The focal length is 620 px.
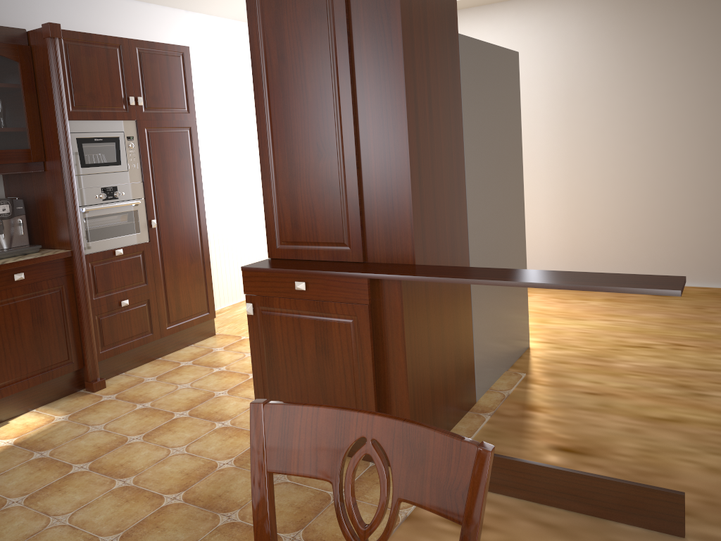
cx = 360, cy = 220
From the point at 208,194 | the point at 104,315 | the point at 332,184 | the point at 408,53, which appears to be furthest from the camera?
the point at 208,194

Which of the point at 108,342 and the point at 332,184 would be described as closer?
the point at 332,184

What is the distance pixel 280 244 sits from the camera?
2.77 metres

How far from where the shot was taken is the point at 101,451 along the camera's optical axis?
278 cm

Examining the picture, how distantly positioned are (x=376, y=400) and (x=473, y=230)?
0.99m

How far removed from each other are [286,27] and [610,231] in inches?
146

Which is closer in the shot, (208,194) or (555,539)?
(555,539)

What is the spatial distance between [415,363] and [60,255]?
2.10m

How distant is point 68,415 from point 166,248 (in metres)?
1.21

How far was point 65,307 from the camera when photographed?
3.46 m

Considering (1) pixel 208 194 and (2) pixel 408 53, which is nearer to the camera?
(2) pixel 408 53

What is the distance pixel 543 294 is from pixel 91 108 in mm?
3576

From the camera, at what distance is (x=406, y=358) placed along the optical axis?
2.38 m

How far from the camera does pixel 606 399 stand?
118 inches

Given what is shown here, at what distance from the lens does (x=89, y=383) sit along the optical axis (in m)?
3.52

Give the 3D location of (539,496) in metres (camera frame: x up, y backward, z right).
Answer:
(-0.96, -2.17, 0.62)

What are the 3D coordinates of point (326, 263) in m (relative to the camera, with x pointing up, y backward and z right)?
(-0.18, -2.59, -0.14)

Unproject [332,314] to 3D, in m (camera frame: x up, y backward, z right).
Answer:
(-0.37, -2.46, -0.11)

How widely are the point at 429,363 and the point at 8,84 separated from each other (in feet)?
8.62

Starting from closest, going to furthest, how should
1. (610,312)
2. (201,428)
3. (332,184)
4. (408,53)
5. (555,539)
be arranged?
(555,539) < (408,53) < (332,184) < (201,428) < (610,312)

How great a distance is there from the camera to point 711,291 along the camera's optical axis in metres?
4.76

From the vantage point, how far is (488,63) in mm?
3157

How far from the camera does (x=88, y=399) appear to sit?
11.2ft
